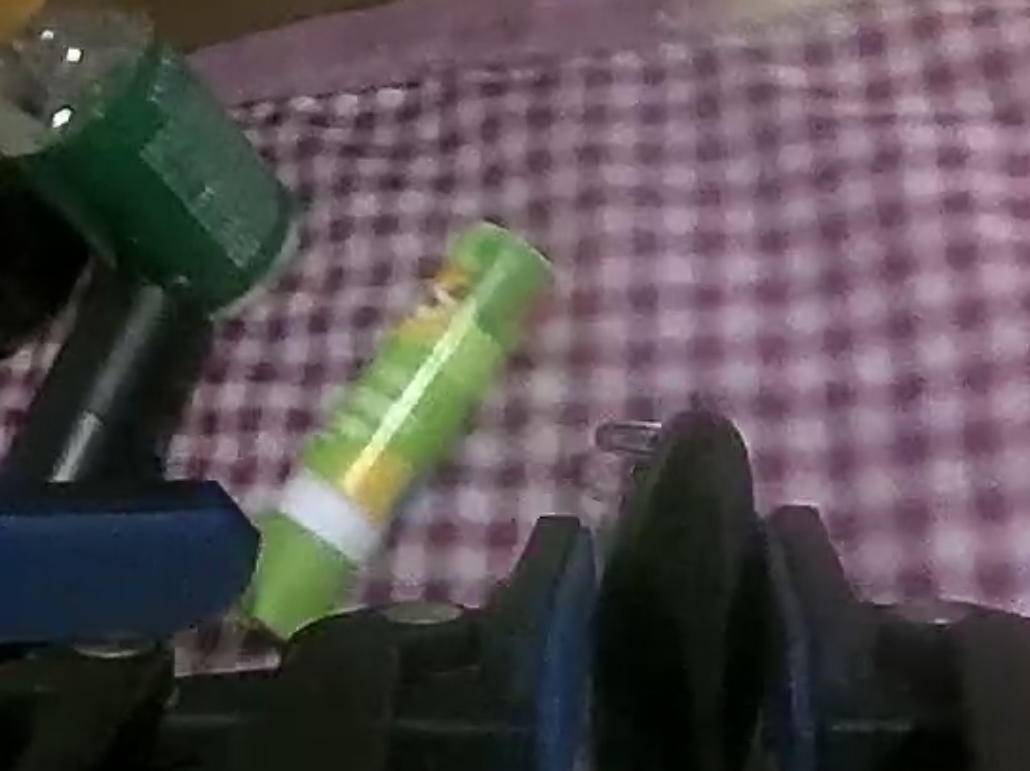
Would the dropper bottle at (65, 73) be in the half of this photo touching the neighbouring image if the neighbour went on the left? yes
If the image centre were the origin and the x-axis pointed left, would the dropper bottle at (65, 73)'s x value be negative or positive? positive
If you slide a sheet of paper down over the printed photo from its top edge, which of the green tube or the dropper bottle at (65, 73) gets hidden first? the dropper bottle
